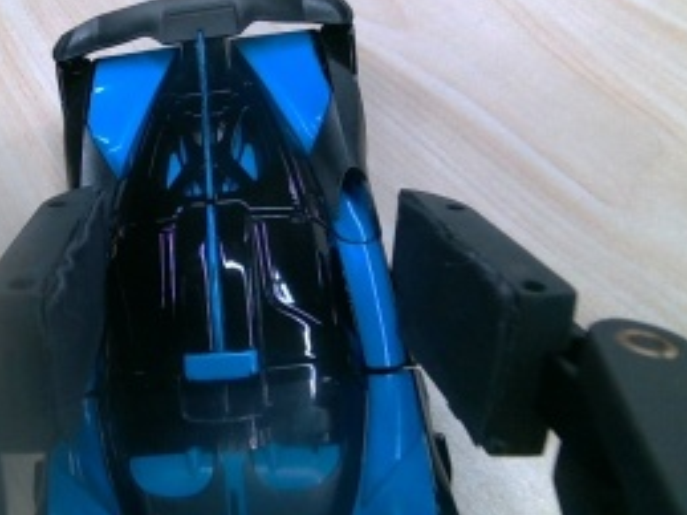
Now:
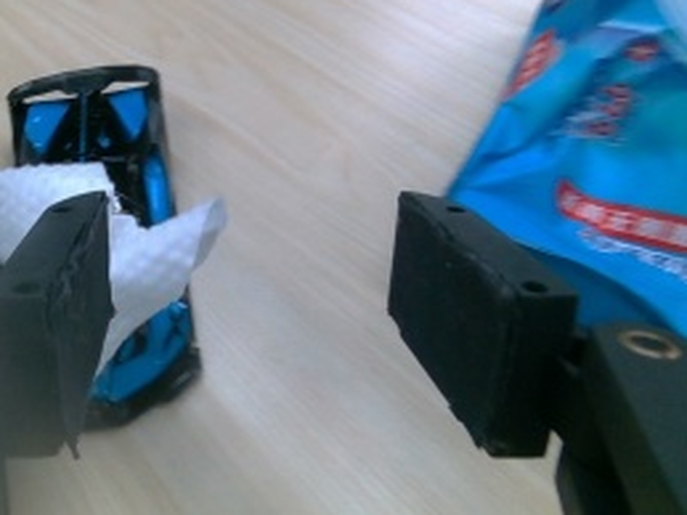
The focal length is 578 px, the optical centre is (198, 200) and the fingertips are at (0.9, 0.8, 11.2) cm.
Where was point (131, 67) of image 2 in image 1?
out of view
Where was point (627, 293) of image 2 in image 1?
out of view
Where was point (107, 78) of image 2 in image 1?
[242, 12]
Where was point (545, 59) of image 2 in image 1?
out of view
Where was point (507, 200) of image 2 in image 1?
out of view
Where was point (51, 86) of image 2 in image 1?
[136, 27]
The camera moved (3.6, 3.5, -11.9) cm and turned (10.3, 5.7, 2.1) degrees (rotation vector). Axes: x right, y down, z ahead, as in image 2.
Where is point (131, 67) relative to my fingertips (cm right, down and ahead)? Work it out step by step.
Match in image 1: out of view, so can't triangulate
Estimated depth ≈ 26.0 cm
Right of the camera = (x - centre x) * depth / focal length = (131 - 198) * 26.0 / 578 = -3.0 cm
Down from the camera = (y - centre y) * depth / focal length = (67 - 200) * 26.0 / 578 = -6.0 cm
Offset = (right, down, depth) - fingertips = (-3.0, -6.0, 26.0) - (0.9, 0.8, 11.2) = (-3.9, -6.8, 14.8) cm
Would closing now pinch that exact spot? no
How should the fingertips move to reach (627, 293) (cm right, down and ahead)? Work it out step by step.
Match in image 1: out of view, so can't triangulate
Estimated depth ≈ 16.4 cm
Right of the camera = (x - centre x) * depth / focal length = (627 - 198) * 16.4 / 578 = 12.2 cm
Down from the camera = (y - centre y) * depth / focal length = (293 - 200) * 16.4 / 578 = 2.6 cm
Offset = (right, down, depth) - fingertips = (12.2, 2.6, 16.4) - (0.9, 0.8, 11.2) = (11.3, 1.8, 5.2) cm
Would closing now pinch that exact spot? no
